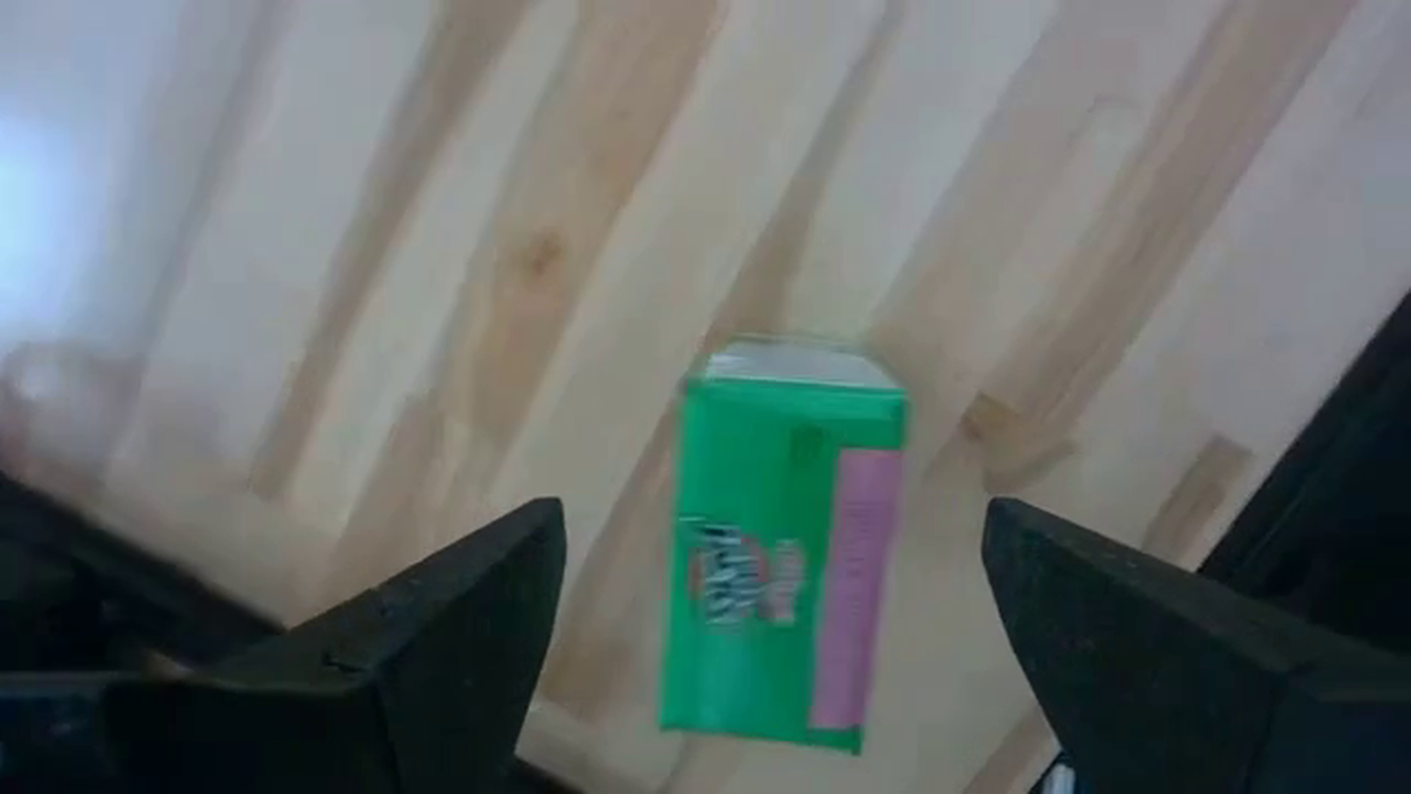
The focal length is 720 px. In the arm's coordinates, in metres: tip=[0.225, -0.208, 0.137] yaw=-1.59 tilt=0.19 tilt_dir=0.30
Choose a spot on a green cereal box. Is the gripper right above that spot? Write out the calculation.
Green cereal box: pixel (783, 561)
Spot straight below the gripper: (774, 487)
Offset right in the picture ≈ 0.001 m
Offset up in the picture ≈ -0.014 m
Picture right, in the arm's axes = (cos(yaw), sin(yaw)) = (cos(-1.59), sin(-1.59)) = (-0.019, -1.000)
Picture up, in the arm's axes = (-sin(yaw), cos(yaw)) = (1.000, -0.019)
Move = offset right × picture right + offset up × picture up = 0.001 × (-0.019, -1.000) + (-0.014) × (1.000, -0.019) = (-0.014, -0.001) m
Goal = tip + move = (0.225, -0.208) + (-0.014, -0.001) = (0.211, -0.209) m
Length of the move = √((-0.014)² + (-0.001)²) = 0.014 m
Lined up (within 0.02 m)? 0.014 < 0.02, so yes
